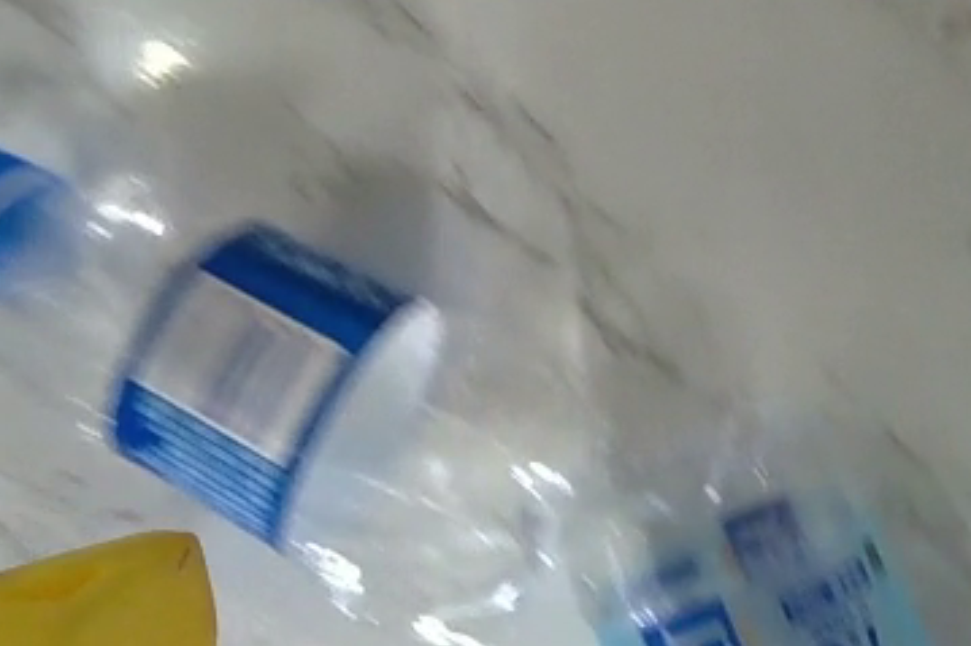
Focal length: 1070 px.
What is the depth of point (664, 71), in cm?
25.2
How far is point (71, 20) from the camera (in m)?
0.266
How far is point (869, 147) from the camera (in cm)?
24.7
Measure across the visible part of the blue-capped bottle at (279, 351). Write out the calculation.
Real size ≈ 14.7 cm
Opposite edges: (52, 171), (545, 563)
Size in pixels = √((545 − 52)² + (563 − 171)²) = 630 px
